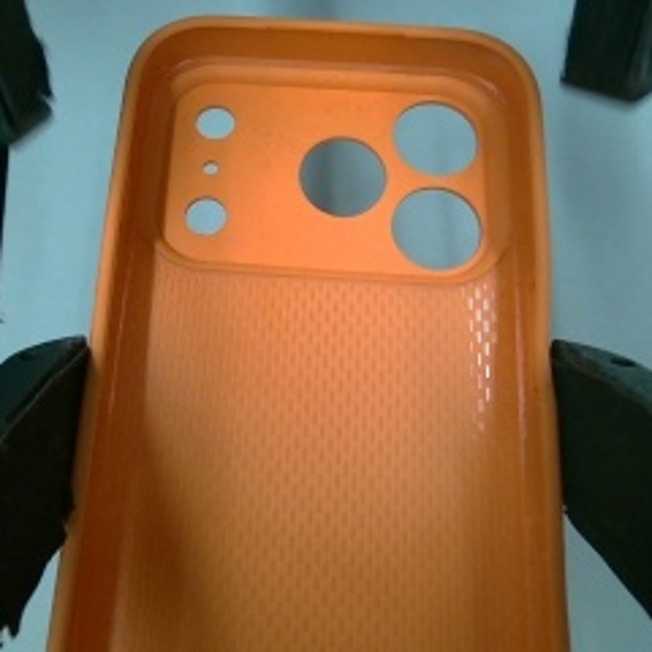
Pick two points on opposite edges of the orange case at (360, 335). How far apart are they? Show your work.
Actual size ≈ 6.7 cm
Endpoints: (93, 335), (547, 335)
Size in pixels = 547 - 93 = 454 px
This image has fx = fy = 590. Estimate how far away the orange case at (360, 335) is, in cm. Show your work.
Depth = focal length × actual size / size in pixels = 590 × 6.7 / 454 = 8.7 cm
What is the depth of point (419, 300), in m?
0.09
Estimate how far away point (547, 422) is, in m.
0.08
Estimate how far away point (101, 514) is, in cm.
8.7
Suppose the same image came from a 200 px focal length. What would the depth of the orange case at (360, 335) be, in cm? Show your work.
Depth = focal length × actual size / size in pixels = 200 × 6.7 / 454 = 3.0 cm
